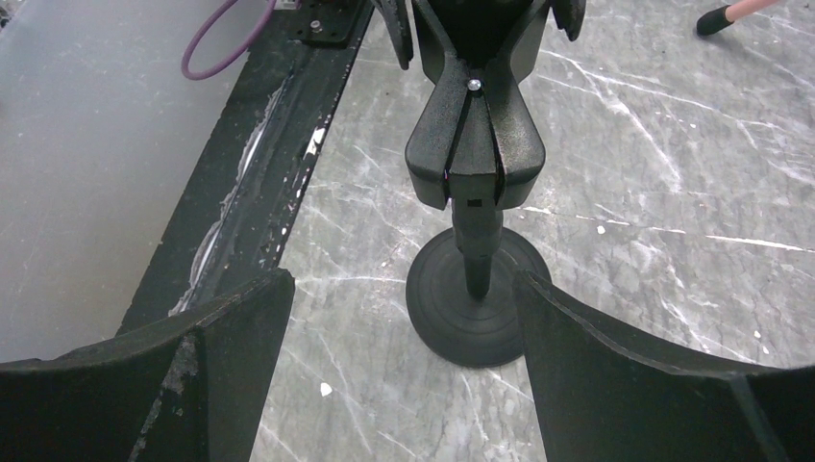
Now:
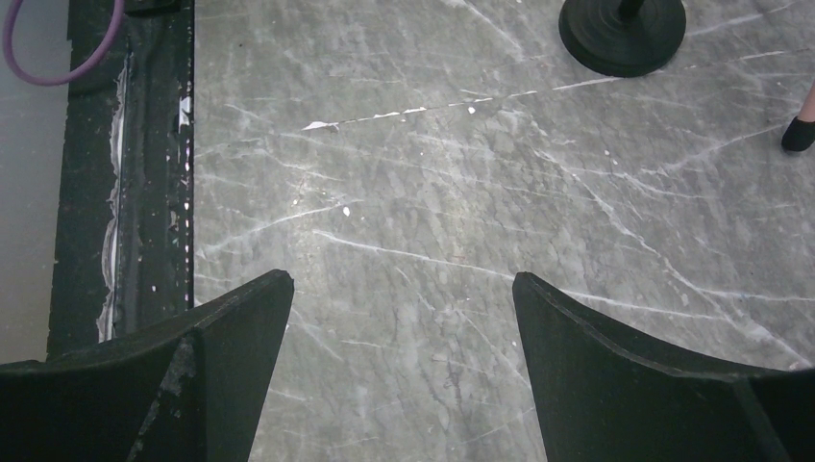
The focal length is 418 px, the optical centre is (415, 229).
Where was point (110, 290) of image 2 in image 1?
[190, 286]
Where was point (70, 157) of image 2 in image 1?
[208, 153]
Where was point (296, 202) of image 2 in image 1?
[384, 265]
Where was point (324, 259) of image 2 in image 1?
[391, 335]
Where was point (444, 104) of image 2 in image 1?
[572, 213]
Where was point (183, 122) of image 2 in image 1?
[310, 151]
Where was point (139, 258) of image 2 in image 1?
[226, 265]
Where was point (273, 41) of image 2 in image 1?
[418, 98]
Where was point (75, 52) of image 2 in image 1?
[248, 63]
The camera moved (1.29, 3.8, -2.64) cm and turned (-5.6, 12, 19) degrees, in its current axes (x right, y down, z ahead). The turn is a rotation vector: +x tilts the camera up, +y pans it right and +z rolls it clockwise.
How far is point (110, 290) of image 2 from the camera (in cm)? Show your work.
Same point in image 1: (190, 286)
Lens distortion: small
Without the rotation = (190, 286) rotated by (5.6, -12, -19) degrees = (98, 345)
Shift in y = 345 - 290 = 55 px
Pixels from centre = 345 - 229 = 116 px
Depth = (focal length * move down - pixels from centre * move ahead) / shift = (418 * 3.8 - 116 * (-2.64)) / 55 = (1588.4 - (-306.24)) / 55 = 1894.64 / 55 = 34.4 cm
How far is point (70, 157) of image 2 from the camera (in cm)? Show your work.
Same point in image 1: (208, 153)
Lens distortion: small
Without the rotation = (208, 153) rotated by (5.6, -12, -19) degrees = (57, 196)
Shift in y = 196 - 157 = 39 px
Pixels from centre = 196 - 229 = -33 px
Depth = (focal length * move down - pixels from centre * move ahead) / shift = (418 * 3.8 - (-33) * (-2.64)) / 39 = (1588.4 - 87.12) / 39 = 1501.28 / 39 = 38.5 cm
